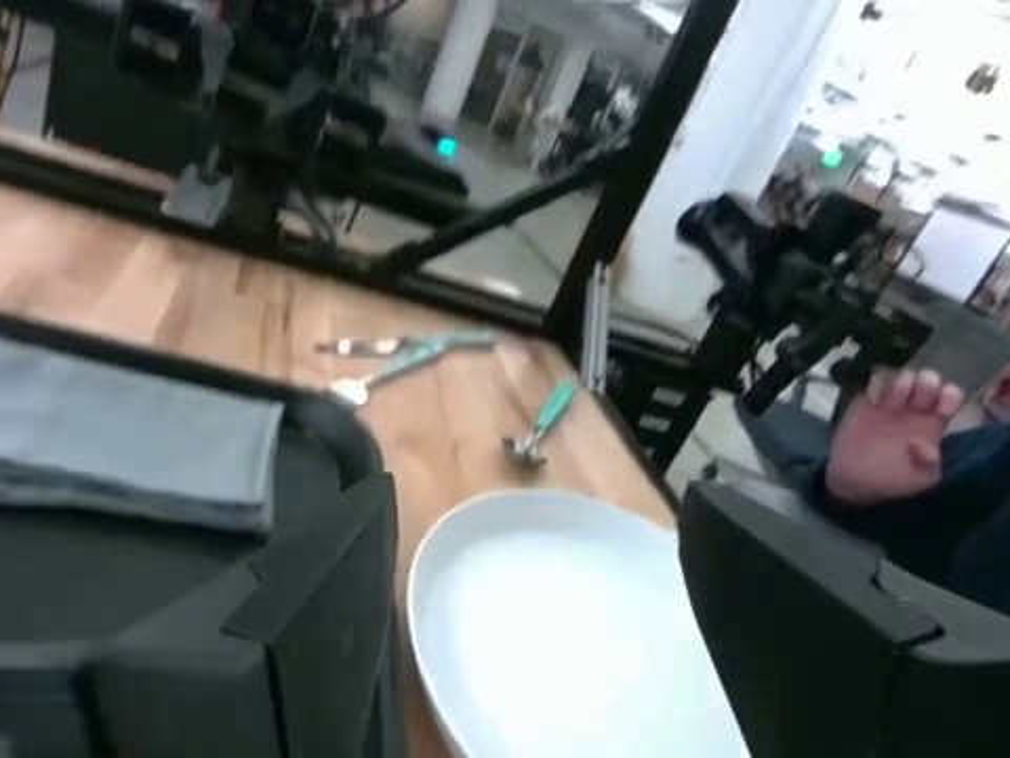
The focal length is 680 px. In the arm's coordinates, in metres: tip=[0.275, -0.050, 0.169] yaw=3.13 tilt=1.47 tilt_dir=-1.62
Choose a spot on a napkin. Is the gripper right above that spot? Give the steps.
Napkin: at (32, 424)
Spot straight below the gripper: below the image
Offset right in the image: about -0.173 m
Offset up in the image: about 0.191 m
Image right, in the arm's axes = (cos(yaw), sin(yaw)) = (cos(3.13), sin(3.13)) = (-1.000, 0.012)
Image up, in the arm's axes = (-sin(yaw), cos(yaw)) = (-0.012, -1.000)
Move = offset right * image right + offset up * image up = -0.173 * (-1.000, 0.012) + 0.191 * (-0.012, -1.000) = (0.171, -0.193) m
Target = tip + move = (0.275, -0.050) + (0.171, -0.193) = (0.446, -0.243) m
Length of the move = sqrt(0.171^2 + (-0.193)^2) = 0.258 m
Lined up (within 0.02 m)? 0.258 >= 0.02, so no
